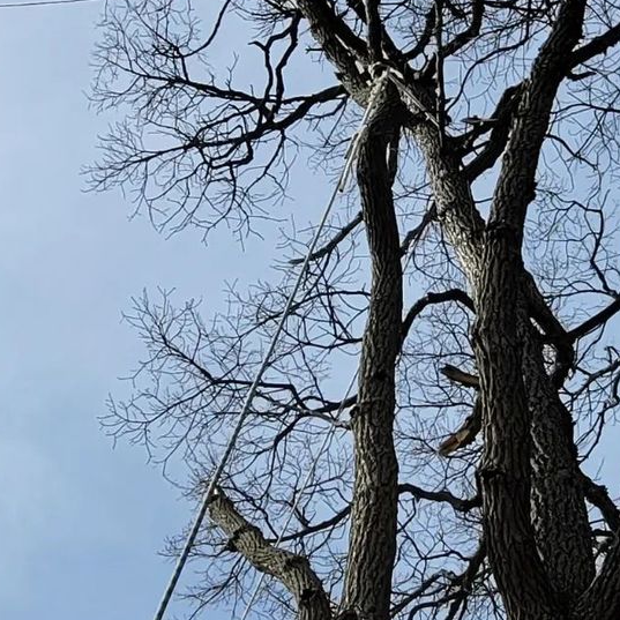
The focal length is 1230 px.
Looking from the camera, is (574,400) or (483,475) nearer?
(483,475)

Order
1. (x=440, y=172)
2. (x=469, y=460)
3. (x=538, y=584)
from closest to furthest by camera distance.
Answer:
(x=538, y=584) → (x=440, y=172) → (x=469, y=460)

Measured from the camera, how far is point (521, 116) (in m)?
4.45

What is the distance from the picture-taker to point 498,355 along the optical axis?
374 centimetres

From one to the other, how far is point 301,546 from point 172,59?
2.50m

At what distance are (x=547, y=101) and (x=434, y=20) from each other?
77 cm

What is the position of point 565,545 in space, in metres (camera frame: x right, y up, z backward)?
(0.78, -0.72, -3.74)

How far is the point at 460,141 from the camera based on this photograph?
5.39 meters

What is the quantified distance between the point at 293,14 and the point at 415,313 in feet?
5.66

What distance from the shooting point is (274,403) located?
558 cm

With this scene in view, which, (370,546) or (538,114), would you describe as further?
(538,114)

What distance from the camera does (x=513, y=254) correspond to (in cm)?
408

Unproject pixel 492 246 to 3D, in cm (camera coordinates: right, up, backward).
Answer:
(61, 21, -406)

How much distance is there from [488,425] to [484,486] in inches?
11.0

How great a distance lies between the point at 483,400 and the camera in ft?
12.1

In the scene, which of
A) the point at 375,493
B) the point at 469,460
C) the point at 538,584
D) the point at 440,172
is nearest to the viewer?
the point at 538,584

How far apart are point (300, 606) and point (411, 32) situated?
2.98m

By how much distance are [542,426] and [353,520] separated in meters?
0.79

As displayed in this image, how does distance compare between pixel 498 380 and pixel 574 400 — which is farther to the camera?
pixel 574 400

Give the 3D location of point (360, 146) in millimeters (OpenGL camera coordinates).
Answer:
(205, 658, -4917)

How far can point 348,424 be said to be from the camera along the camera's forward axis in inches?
213

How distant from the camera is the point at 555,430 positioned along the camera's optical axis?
4210mm

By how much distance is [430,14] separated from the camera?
5.79 m
